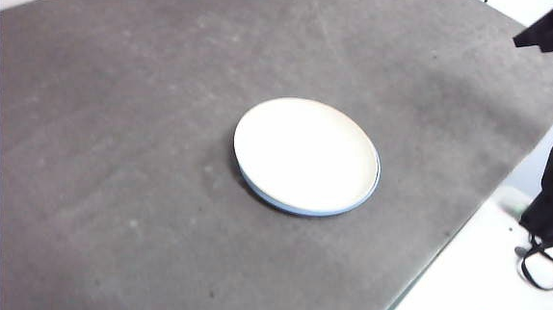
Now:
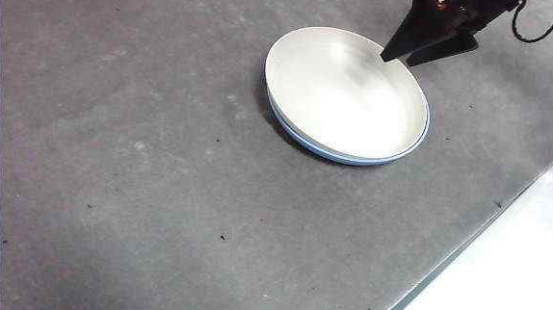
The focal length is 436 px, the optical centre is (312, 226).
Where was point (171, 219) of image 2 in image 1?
[167, 284]
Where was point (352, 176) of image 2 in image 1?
[318, 226]
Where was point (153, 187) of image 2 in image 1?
[149, 258]
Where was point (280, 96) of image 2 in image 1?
[249, 166]
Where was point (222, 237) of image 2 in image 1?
[211, 294]
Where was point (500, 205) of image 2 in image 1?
[449, 235]
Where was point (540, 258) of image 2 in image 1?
[487, 277]
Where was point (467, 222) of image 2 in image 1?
[421, 253]
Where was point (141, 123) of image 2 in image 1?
[132, 203]
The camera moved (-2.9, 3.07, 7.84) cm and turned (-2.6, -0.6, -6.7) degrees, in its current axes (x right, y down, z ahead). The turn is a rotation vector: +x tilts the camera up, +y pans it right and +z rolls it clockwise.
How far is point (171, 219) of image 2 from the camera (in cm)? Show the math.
Same point in image 1: (167, 284)
Lens distortion: small
Without the rotation = (167, 284) rotated by (2.6, 0.6, 6.7) degrees = (168, 247)
Disparity in y = 247 - 219 = 28 px
Pixels from centre = 247 - 226 = 21 px
Depth = (focal length * move down - pixels from centre * move ahead) / disparity = (436 * 3.07 - 21 * 7.84) / 28 = (1338.52 - 164.64) / 28 = 1173.88 / 28 = 41.9 cm
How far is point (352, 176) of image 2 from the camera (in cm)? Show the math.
Same point in image 1: (318, 226)
Lens distortion: small
Without the rotation = (318, 226) rotated by (2.6, 0.6, 6.7) degrees = (324, 207)
Disparity in y = 207 - 176 = 31 px
Pixels from centre = 207 - 226 = -19 px
Depth = (focal length * move down - pixels from centre * move ahead) / disparity = (436 * 3.07 - (-19) * 7.84) / 31 = (1338.52 - (-148.96)) / 31 = 1487.48 / 31 = 48.0 cm
